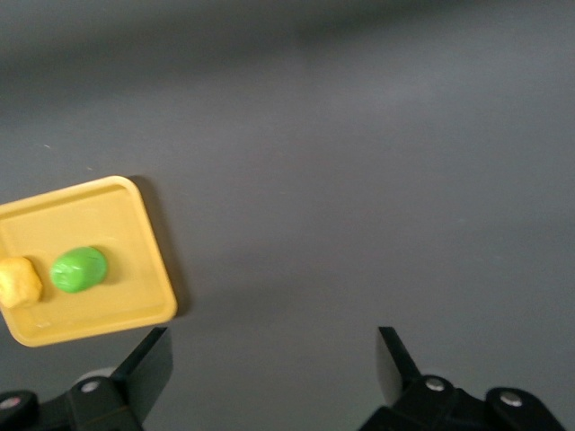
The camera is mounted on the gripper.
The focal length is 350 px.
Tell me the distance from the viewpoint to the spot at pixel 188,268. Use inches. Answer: 23.9 inches.
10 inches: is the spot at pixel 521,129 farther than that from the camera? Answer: Yes.
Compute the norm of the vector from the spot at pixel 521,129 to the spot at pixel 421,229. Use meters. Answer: 0.208 meters.
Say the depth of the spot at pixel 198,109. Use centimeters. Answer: 55.0 centimeters.
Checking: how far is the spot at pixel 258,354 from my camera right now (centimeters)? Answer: 63.3 centimeters.
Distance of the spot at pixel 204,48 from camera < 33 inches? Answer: Yes.
